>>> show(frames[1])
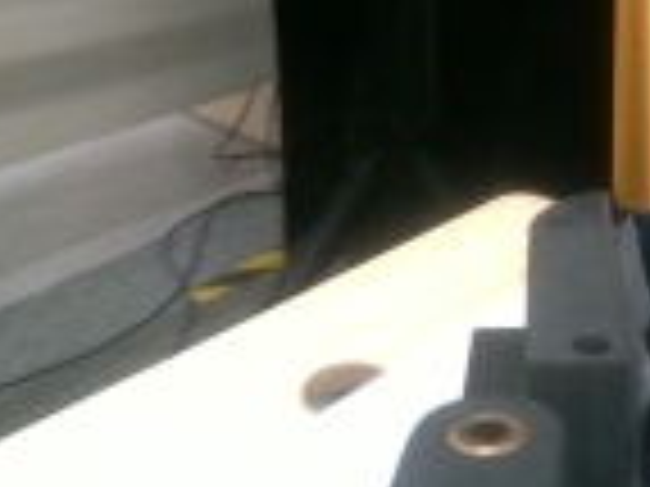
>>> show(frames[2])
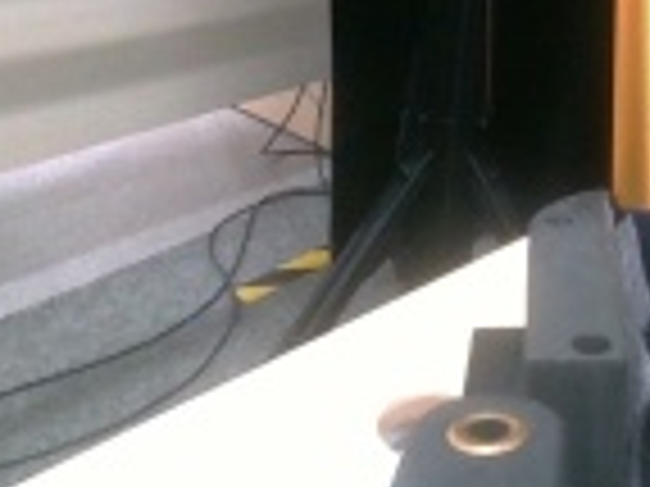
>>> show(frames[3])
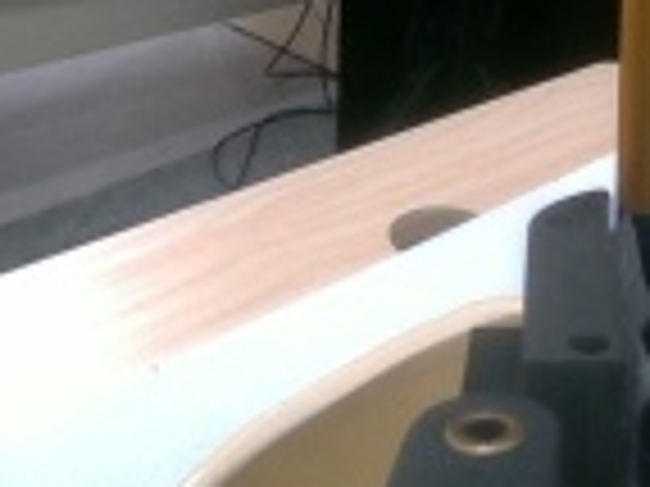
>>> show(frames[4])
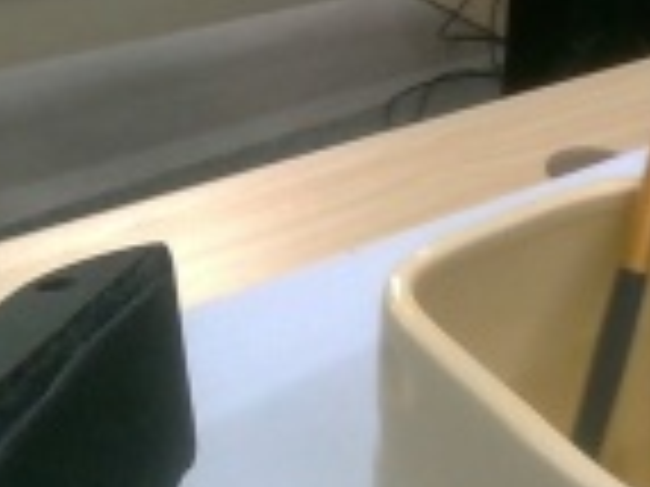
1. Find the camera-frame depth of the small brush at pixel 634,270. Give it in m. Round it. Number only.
0.2
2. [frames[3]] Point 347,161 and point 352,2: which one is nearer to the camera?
point 347,161
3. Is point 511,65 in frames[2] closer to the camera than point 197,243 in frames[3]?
no
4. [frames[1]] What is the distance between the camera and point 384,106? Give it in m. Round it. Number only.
1.5
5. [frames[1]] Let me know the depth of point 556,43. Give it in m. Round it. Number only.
1.3
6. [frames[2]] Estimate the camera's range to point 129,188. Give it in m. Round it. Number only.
1.9
